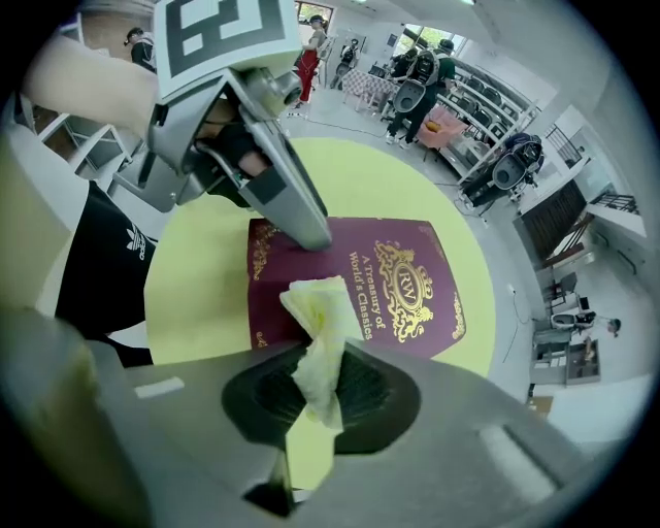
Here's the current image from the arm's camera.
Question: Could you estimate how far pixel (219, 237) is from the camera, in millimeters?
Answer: Roughly 156 millimeters

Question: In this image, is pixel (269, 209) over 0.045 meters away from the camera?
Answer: Yep

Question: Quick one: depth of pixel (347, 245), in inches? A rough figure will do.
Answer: Roughly 6 inches

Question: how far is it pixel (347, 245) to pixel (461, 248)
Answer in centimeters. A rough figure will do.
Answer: Roughly 27 centimeters

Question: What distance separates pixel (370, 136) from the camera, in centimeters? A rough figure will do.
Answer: Roughly 185 centimeters

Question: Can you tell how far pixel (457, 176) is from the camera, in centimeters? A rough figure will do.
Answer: Roughly 205 centimeters

